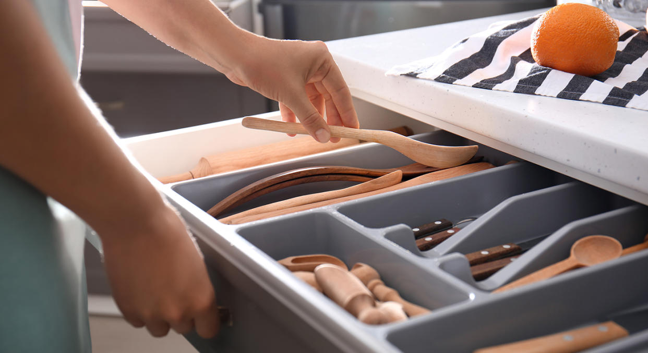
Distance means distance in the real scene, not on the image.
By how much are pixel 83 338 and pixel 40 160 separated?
0.25 metres

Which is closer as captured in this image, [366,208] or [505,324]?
[505,324]

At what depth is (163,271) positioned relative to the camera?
18.0 inches

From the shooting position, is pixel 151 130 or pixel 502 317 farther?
pixel 151 130

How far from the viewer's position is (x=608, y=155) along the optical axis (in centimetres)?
60

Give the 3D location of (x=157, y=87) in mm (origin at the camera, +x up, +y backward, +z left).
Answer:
(333, -2340, 623)

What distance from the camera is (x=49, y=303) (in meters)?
0.51

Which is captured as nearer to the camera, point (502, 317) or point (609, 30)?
point (502, 317)

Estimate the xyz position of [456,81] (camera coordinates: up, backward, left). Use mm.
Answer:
(124, -815, -173)

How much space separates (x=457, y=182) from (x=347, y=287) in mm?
288

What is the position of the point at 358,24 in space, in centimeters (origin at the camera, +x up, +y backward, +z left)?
(54, -221, -12)

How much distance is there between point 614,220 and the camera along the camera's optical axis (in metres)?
0.65

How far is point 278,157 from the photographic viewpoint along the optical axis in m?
0.94

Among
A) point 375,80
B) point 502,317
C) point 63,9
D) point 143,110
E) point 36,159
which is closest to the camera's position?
point 36,159

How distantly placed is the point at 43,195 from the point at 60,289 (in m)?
0.08

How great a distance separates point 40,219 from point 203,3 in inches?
13.1

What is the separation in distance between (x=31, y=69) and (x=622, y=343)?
43 cm

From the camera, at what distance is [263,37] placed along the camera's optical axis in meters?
0.80

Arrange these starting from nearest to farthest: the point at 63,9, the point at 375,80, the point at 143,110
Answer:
1. the point at 63,9
2. the point at 375,80
3. the point at 143,110

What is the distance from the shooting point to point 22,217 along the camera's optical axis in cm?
48

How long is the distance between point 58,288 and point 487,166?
56cm

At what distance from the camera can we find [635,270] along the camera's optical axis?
1.79 ft

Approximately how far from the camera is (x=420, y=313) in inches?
20.8
